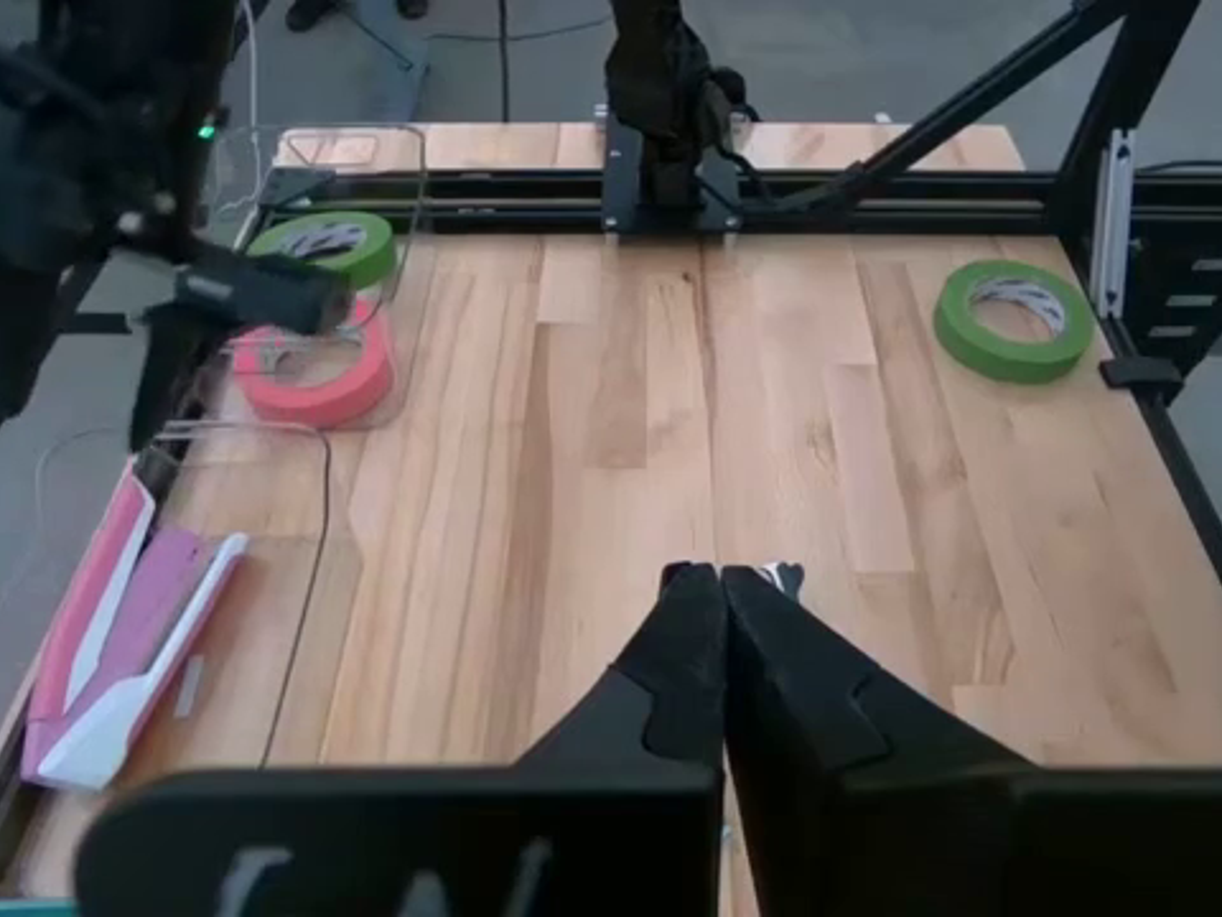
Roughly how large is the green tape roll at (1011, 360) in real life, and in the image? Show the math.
Physical span ~ 11.8 cm
Opposite edges: (940, 297), (1085, 346)
Apparent span = sqrt((1085 - 940)**2 + (346 - 297)**2) = 153 px
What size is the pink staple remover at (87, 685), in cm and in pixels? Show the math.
Physical span ~ 15.4 cm
Opposite edges: (35, 781), (174, 529)
Apparent span = sqrt((174 - 35)**2 + (781 - 529)**2) = 288 px
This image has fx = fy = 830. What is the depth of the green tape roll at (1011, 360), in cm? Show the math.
Distance from the camera = focal length * physical span / apparent span = 830 * 11.8 / 153 = 64.0 cm
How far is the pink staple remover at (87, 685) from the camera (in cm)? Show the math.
Distance from the camera = focal length * physical span / apparent span = 830 * 15.4 / 288 = 44.4 cm
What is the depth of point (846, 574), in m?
0.55
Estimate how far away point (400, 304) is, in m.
0.70
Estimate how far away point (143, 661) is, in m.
0.47
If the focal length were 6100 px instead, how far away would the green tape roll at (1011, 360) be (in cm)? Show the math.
Distance from the camera = focal length * physical span / apparent span = 6100 * 11.8 / 153 = 470.5 cm
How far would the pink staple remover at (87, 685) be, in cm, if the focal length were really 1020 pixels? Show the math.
Distance from the camera = focal length * physical span / apparent span = 1020 * 15.4 / 288 = 54.5 cm
